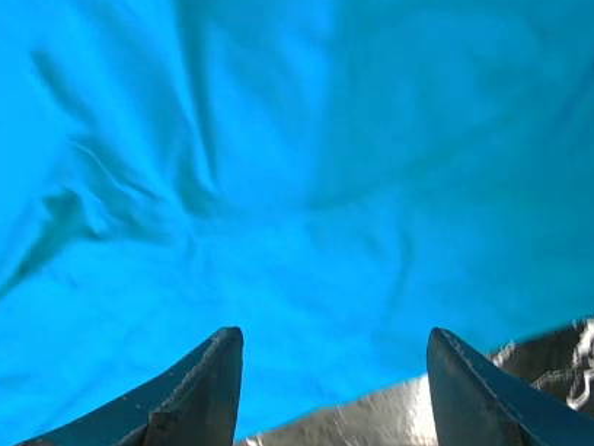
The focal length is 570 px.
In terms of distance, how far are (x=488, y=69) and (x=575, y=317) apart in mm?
92

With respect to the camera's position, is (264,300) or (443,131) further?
(264,300)

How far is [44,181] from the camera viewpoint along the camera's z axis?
0.825ft

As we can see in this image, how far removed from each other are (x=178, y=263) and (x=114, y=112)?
64mm

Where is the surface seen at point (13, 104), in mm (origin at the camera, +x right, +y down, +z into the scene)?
(-117, -49, 248)

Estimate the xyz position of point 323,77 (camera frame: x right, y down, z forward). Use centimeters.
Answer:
(1.0, -5.1, 20.7)

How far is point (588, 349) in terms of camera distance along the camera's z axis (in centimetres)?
19.6

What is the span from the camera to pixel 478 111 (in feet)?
0.63

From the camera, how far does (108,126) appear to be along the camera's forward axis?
0.773ft

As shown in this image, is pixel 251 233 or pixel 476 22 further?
pixel 251 233

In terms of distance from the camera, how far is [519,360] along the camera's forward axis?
8.11 inches

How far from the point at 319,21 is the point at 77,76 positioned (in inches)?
3.94

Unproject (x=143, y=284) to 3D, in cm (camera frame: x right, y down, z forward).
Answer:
(-6.6, 2.7, 24.9)

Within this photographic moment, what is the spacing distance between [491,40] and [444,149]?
3.8 centimetres

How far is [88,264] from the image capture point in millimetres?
255

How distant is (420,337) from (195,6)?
0.485 ft

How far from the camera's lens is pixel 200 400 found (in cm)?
10.6

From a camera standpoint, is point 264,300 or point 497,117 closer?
point 497,117

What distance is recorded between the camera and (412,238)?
0.684 ft

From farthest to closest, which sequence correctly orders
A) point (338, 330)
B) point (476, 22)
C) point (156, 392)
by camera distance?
1. point (338, 330)
2. point (476, 22)
3. point (156, 392)

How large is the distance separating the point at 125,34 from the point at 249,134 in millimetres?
60

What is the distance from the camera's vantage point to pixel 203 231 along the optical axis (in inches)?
9.19

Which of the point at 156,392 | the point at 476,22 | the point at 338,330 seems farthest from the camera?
the point at 338,330
